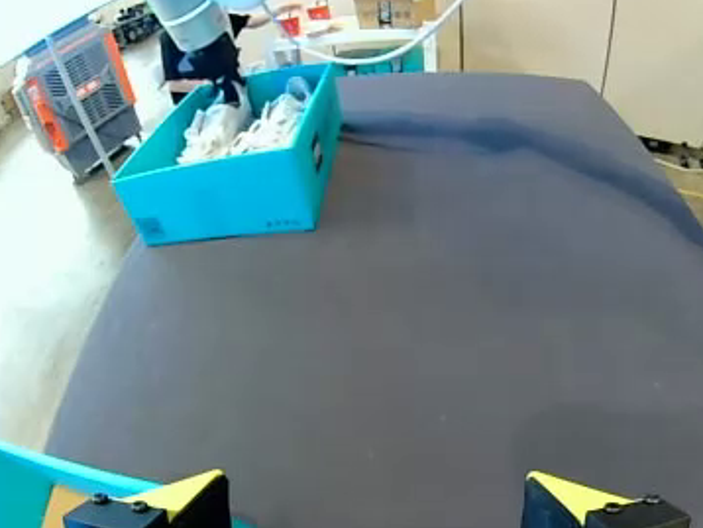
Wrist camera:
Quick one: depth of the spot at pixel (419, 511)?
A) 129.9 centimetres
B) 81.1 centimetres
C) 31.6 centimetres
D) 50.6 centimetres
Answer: C) 31.6 centimetres
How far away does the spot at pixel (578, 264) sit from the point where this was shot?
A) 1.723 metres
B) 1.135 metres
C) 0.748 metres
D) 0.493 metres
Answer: D) 0.493 metres
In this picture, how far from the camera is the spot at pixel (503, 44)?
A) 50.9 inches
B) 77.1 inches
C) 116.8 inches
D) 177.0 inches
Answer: B) 77.1 inches
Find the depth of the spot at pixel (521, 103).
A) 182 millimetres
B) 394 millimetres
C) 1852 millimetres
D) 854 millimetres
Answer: D) 854 millimetres
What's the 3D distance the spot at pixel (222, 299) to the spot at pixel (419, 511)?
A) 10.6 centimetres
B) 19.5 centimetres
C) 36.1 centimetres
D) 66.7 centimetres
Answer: C) 36.1 centimetres
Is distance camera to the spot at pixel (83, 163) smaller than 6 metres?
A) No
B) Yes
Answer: B) Yes
